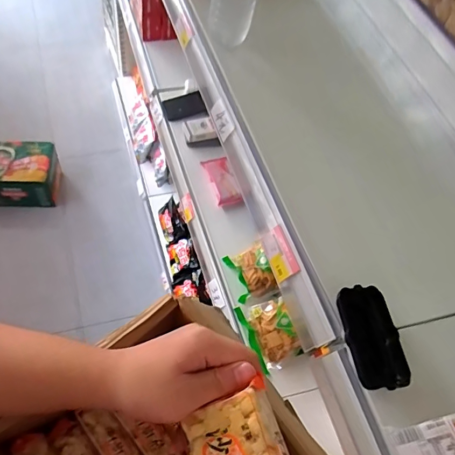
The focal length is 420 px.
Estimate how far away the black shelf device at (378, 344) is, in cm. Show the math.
Opposite edges: (357, 285), (389, 391)
Real span ~ 11.9 cm
Apparent span = sqrt((389 - 357)**2 + (391 - 285)**2) = 111 px
Depth = focal length * real span / apparent span = 420 * 11.9 / 111 = 45.0 cm
